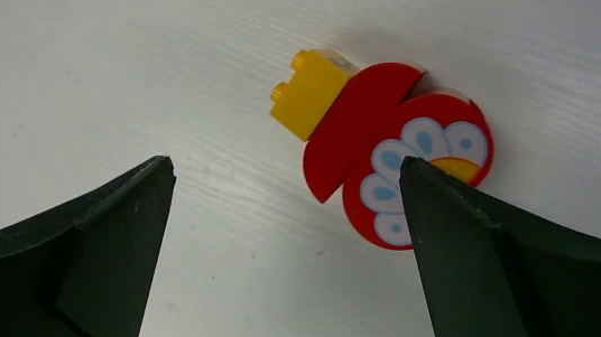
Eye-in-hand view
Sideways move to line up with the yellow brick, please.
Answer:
7 millimeters to the right, more or less.
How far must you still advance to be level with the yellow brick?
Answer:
Around 32 millimeters to go.
